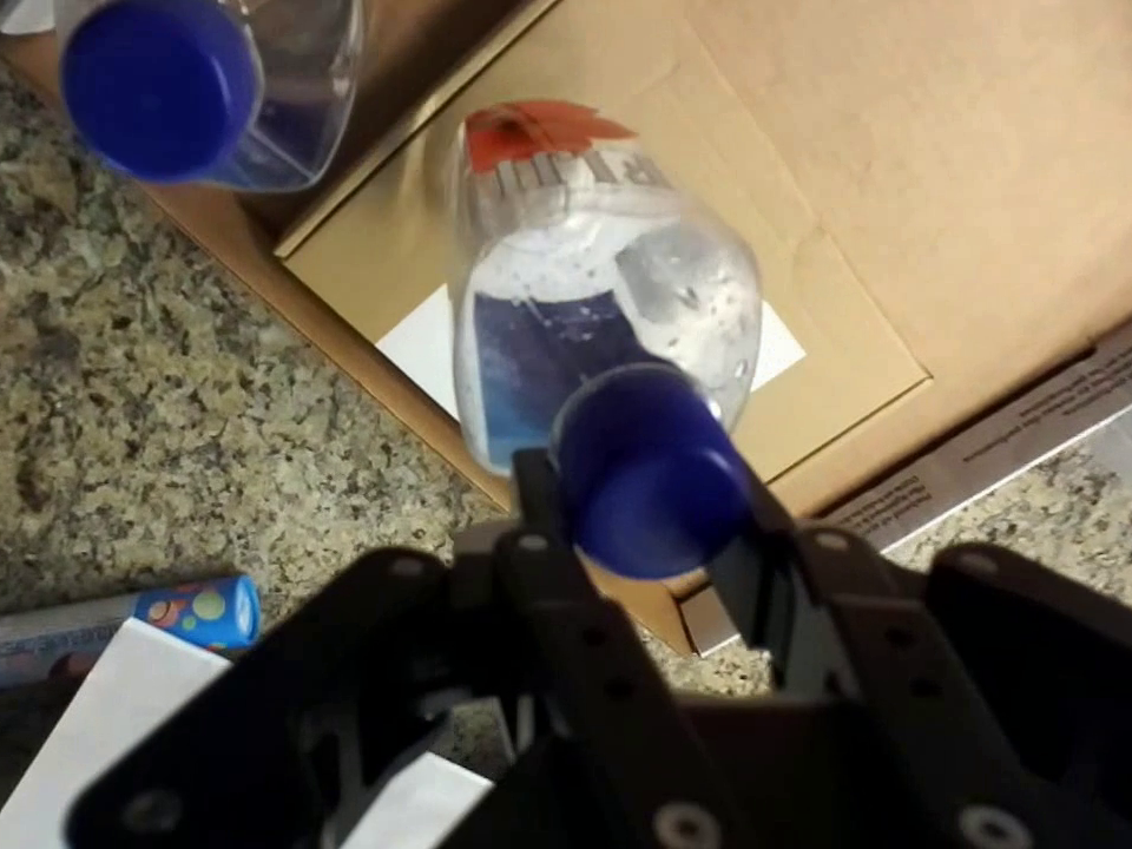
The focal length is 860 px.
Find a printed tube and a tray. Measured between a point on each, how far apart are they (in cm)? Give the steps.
Printed tube: at (30, 643), depth ≈ 42.1 cm
Tray: at (946, 211), depth ≈ 35.5 cm
Offset across the image ≈ 45.4 cm
Depth offset = 42.1 - 35.5 = 6.6 cm
Distance = √(offset across the image² + depth offset²) = √(45.4² + 6.6²) = 45.9 cm
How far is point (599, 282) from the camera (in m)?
0.186
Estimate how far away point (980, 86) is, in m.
0.329
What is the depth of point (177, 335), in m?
0.370
